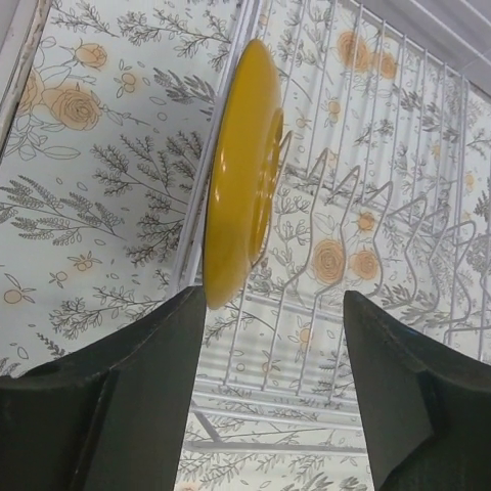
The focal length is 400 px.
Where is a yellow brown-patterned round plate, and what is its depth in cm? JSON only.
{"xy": [247, 158], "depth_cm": 17.0}
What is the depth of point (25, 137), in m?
0.241
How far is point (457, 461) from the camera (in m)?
0.061
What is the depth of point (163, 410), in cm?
9.8
